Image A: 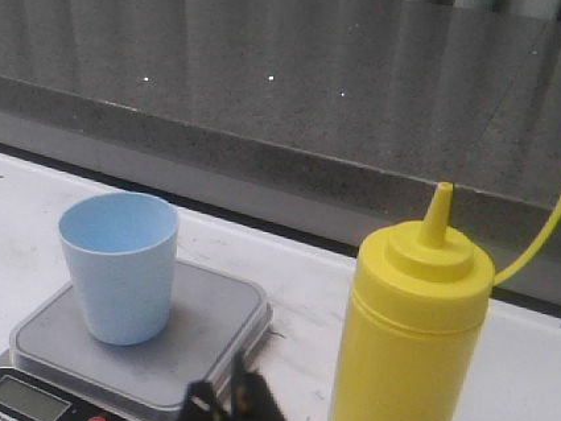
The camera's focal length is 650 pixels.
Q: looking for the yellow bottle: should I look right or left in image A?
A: right
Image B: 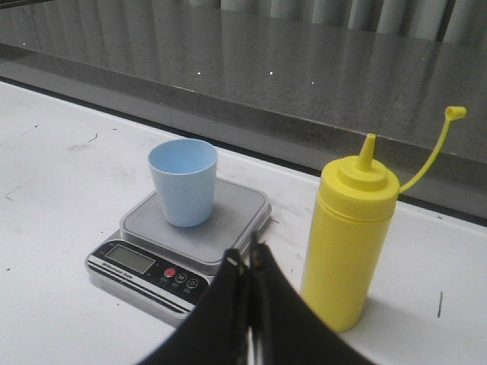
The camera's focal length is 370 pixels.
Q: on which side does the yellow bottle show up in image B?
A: right
